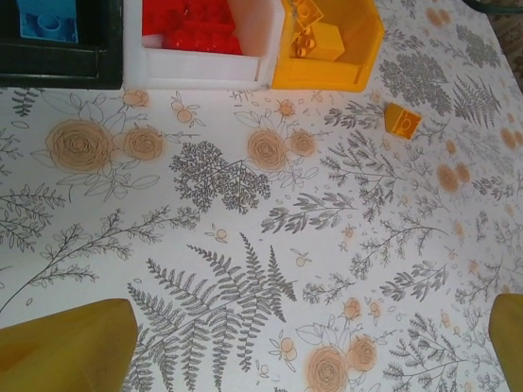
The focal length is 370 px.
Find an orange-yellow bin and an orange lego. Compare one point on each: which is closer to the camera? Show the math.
Orange-yellow bin: at (345, 2), depth ≈ 39.5 cm
Orange lego: at (402, 123), depth ≈ 44.2 cm
Compare the depths: 39.5 < 44.2
Closer to the camera: orange-yellow bin
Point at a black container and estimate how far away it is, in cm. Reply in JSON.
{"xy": [91, 64], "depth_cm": 23.4}
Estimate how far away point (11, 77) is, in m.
0.21
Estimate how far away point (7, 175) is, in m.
0.23
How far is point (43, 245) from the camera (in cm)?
22.3
